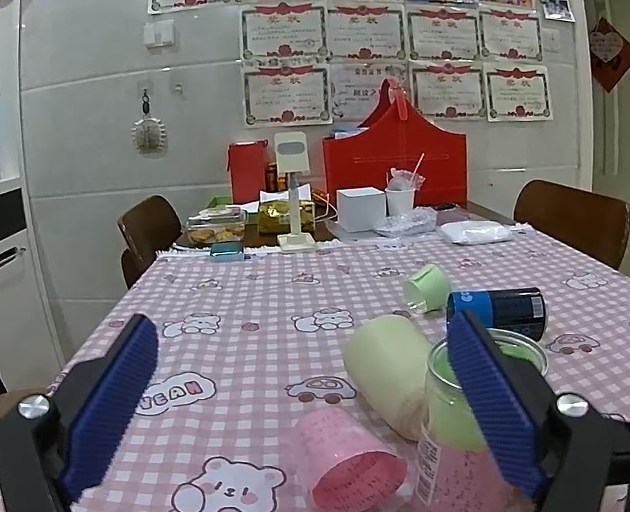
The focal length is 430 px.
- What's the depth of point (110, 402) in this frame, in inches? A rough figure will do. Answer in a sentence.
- The z-distance from the camera to point (110, 402) is 3 in.
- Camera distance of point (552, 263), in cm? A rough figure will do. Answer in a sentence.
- From where the picture was taken, point (552, 263) is about 70 cm away.
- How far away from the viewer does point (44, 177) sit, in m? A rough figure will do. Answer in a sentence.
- Looking through the camera, point (44, 177) is about 1.31 m away.
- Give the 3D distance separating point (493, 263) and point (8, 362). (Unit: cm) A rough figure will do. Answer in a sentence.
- The direct distance between point (493, 263) and point (8, 362) works out to 144 cm.
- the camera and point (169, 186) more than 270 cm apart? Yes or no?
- No
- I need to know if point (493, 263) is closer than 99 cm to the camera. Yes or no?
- Yes
